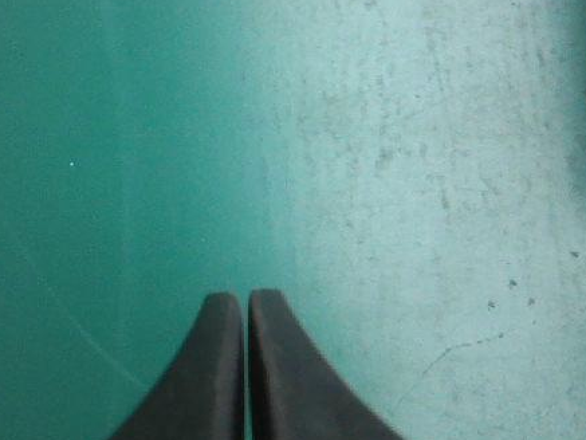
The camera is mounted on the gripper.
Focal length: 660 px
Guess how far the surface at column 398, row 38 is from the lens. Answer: Approx. 31.2 centimetres.
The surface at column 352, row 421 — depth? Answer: Approx. 7.9 centimetres.
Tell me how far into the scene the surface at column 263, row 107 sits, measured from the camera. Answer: Approx. 30.8 centimetres.
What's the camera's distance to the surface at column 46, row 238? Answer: Approx. 30.0 centimetres.
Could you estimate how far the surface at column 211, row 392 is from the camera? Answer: Approx. 8.4 centimetres.
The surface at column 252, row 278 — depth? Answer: Approx. 30.0 centimetres.
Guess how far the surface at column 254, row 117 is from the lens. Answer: Approx. 30.7 centimetres.
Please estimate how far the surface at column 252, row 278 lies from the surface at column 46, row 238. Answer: Approx. 9.7 centimetres.
